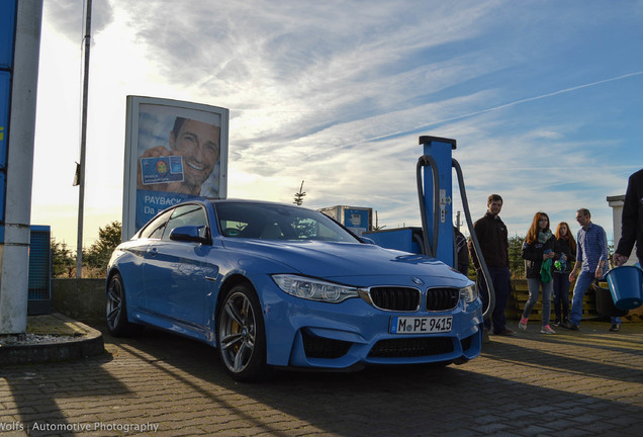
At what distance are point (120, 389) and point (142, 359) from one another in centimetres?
138

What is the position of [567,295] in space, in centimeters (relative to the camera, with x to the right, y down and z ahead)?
(417, 131, 1053)

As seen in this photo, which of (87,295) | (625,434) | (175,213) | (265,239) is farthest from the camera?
(87,295)

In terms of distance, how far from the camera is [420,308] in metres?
4.55

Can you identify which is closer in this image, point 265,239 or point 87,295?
point 265,239

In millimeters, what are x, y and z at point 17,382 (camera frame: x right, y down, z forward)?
(-2287, 1237, 4680)

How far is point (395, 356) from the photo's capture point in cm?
446

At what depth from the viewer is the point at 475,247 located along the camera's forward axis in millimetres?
7781

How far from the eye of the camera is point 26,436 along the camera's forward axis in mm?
3311

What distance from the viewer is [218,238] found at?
5.50m

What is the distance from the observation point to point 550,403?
4379 mm

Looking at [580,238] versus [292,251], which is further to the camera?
[580,238]

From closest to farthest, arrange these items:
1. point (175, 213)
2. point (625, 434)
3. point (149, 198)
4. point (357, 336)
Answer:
point (625, 434) → point (357, 336) → point (175, 213) → point (149, 198)

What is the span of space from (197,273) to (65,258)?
26373 mm

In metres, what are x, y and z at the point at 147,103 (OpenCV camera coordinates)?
(-3.19, -2.10, 11.37)

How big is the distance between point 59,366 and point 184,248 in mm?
1485

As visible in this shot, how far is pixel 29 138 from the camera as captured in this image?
6.00 meters

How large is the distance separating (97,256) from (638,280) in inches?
1059

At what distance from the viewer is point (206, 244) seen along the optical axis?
5551 mm

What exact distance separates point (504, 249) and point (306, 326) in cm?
560

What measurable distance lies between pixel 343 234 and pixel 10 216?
125 inches

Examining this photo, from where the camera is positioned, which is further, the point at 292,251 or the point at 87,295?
the point at 87,295

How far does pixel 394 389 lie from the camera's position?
4672mm
